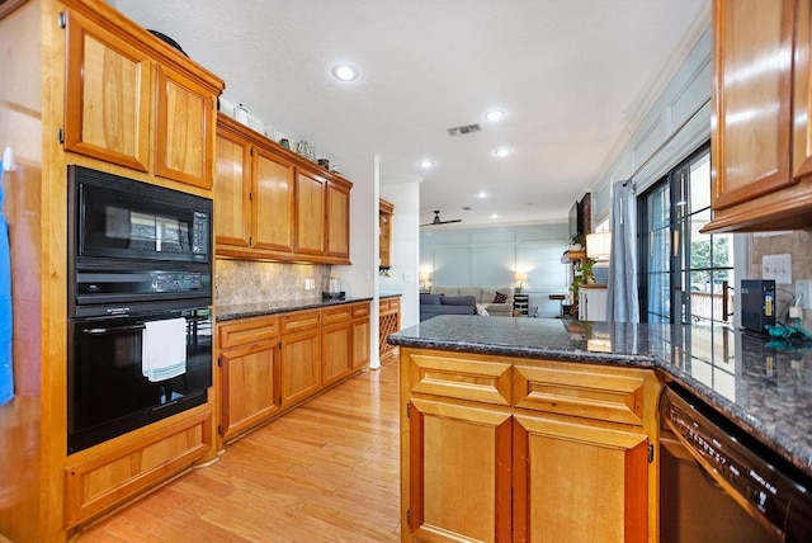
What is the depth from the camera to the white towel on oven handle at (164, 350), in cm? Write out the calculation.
Edges: (164, 319), (164, 380)
True size across the line of sight ≈ 31.4 cm
Size in the image = 380 - 319 = 61 px
Focal length ≈ 340 px
Distance = focal length * true size / size in the image = 340 * 31.4 / 61 = 175.0 cm
